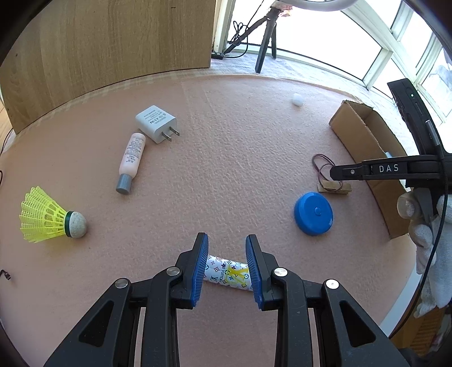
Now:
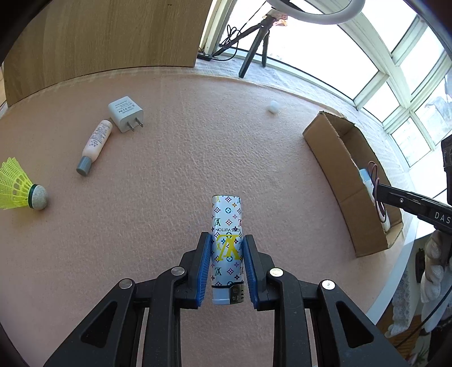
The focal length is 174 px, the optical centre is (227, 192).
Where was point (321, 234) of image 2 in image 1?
[360, 221]
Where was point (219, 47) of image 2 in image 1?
[228, 44]
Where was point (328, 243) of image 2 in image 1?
[367, 228]
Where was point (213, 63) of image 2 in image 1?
[226, 61]
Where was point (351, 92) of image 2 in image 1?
[359, 73]
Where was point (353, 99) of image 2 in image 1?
[362, 79]
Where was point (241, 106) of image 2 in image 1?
[268, 102]
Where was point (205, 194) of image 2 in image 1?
[258, 197]
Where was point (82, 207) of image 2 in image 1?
[131, 227]
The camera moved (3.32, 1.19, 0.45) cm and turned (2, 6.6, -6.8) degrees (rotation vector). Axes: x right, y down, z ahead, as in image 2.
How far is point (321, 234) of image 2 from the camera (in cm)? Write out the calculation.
In image 1: (360, 221)
Lens distortion: too large to triangulate
Depth by eye ≈ 20.9 cm
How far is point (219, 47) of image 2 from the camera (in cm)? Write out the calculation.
In image 1: (228, 44)
Lens distortion: too large to triangulate
Depth by eye ≈ 35.6 cm
